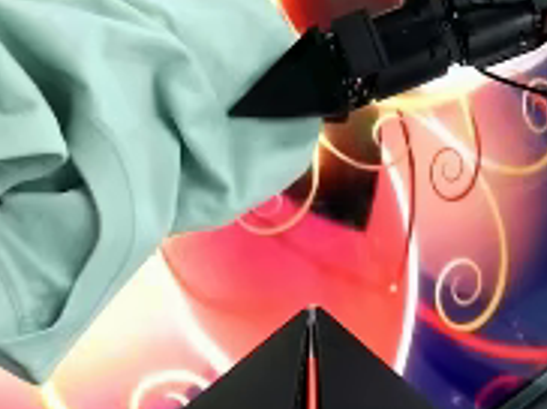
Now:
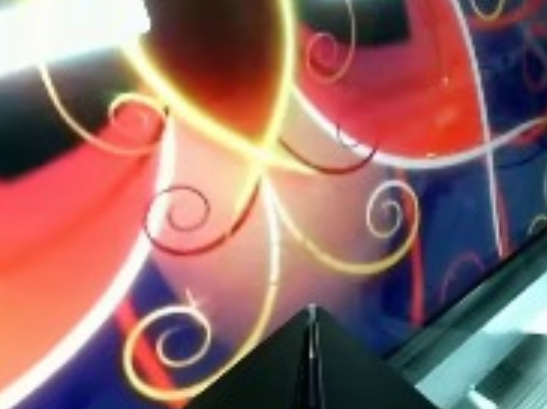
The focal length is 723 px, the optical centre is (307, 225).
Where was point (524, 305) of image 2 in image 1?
out of view
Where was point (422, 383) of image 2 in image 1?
out of view
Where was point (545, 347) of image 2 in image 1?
out of view
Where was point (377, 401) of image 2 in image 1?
on the gripper
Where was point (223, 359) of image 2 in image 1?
out of view
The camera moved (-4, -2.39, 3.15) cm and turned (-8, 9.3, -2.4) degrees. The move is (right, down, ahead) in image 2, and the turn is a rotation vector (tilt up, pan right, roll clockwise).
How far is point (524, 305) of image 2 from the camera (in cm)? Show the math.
In image 1: out of view, so can't triangulate
Depth by eye: about 71.9 cm
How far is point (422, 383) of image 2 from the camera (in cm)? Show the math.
In image 1: out of view, so can't triangulate
Depth by eye: about 61.2 cm
